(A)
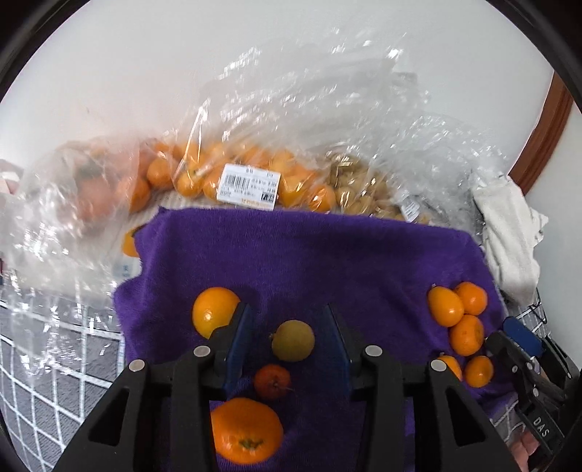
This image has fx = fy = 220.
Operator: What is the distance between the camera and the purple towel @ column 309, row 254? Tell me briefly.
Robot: It's 18.2 cm away.
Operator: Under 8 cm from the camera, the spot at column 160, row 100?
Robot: nope
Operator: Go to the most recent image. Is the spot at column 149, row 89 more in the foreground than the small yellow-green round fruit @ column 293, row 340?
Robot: nope
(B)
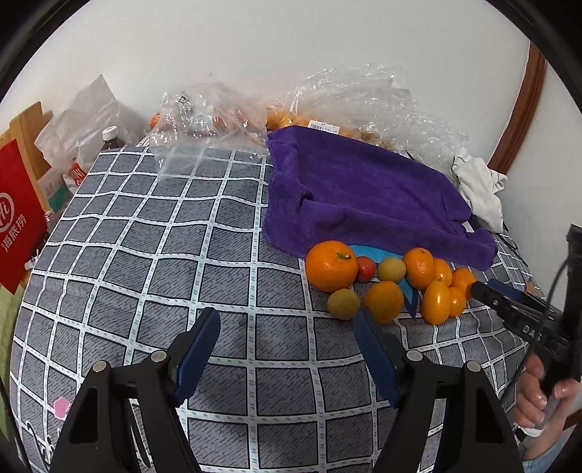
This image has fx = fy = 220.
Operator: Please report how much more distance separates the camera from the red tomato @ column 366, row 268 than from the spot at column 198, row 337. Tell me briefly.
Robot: Depth difference is 10.2 cm.
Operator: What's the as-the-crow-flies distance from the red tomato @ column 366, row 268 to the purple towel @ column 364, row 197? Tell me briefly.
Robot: About 13.1 cm apart.
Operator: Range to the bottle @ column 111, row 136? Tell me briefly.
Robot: The camera is 25.5 cm from the bottle @ column 111, row 136.
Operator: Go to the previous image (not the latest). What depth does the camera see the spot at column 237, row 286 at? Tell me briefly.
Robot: It's 16.0 cm away.
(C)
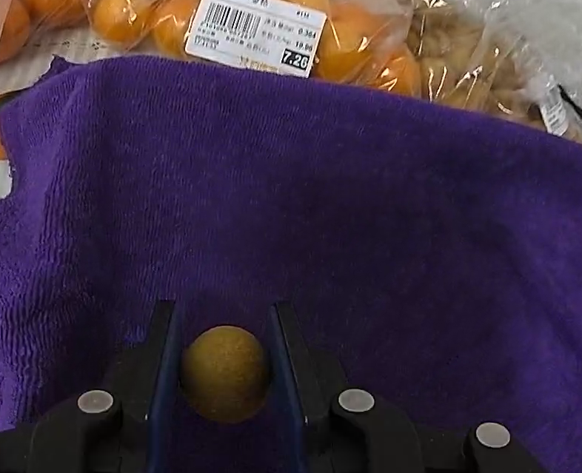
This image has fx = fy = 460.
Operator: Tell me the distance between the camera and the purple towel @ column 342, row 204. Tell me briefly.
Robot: Estimated at 17.0 cm.
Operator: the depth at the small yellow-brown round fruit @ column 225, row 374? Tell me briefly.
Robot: It's about 10.6 cm away.
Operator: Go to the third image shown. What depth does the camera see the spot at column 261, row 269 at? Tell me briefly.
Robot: Roughly 15.2 cm from the viewpoint.
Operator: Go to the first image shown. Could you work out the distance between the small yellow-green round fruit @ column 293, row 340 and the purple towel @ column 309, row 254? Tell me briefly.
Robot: Close to 7.6 cm.
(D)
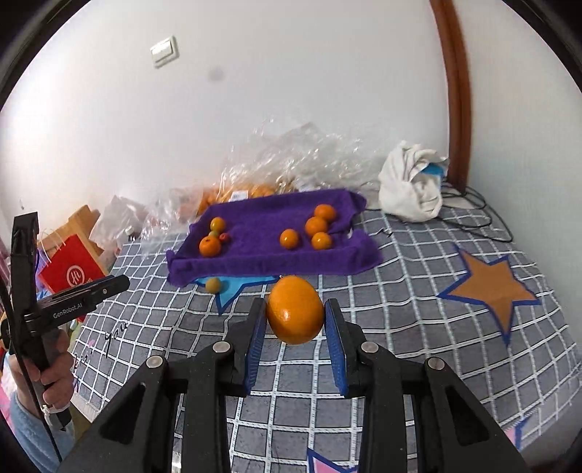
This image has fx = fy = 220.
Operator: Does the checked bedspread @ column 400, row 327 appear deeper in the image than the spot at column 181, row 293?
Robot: nope
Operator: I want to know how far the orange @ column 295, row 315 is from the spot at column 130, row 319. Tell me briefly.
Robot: I'd say 38.2 cm.
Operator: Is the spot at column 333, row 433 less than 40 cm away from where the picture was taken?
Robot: yep
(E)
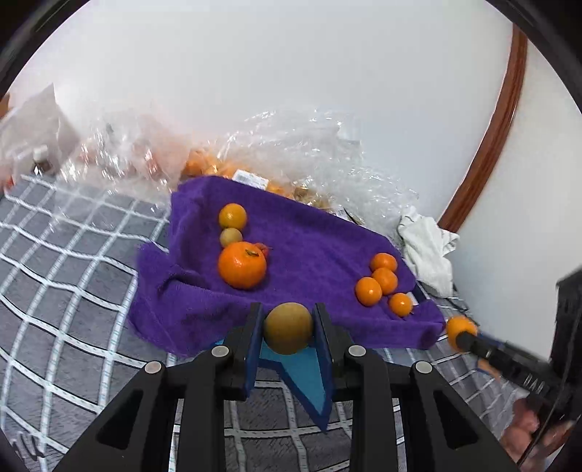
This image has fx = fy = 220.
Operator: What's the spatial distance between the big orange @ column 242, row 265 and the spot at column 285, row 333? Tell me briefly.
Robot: About 8.8 cm, straight-line.
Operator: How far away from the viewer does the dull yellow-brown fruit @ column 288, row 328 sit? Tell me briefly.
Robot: Approximately 10.2 cm.
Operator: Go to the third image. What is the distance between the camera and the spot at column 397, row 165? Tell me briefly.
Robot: It's about 17.8 cm away.
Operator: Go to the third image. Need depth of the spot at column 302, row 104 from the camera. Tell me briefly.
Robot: Somewhere near 15.7 cm.
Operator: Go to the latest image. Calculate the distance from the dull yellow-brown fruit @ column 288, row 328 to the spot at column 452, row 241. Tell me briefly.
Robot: Approximately 47.8 cm.
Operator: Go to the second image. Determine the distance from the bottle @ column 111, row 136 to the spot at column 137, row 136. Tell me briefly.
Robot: I get 14.8 cm.
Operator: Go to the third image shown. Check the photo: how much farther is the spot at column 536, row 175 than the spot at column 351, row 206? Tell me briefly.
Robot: The spot at column 536, row 175 is farther by 2.8 cm.
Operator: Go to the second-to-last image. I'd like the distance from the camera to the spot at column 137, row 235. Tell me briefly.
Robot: I'd say 58.6 cm.
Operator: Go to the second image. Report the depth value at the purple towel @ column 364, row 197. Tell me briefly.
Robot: 27.5 cm from the camera.
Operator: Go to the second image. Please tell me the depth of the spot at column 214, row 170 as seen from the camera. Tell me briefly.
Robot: 25.3 cm or so.
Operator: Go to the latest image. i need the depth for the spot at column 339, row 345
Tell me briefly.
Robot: Somewhere near 8.0 cm.
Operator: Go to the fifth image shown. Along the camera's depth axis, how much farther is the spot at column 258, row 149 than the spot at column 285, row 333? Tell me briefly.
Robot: The gap is 26.8 cm.
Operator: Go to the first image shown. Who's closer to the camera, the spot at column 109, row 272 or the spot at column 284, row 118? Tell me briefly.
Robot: The nearer one is the spot at column 109, row 272.
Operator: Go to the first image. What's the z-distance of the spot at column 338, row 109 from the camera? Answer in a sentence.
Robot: The camera is 20.9 cm from the spot at column 338, row 109.
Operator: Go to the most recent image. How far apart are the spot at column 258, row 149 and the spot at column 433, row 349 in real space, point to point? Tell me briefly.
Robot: approx 43.0 cm
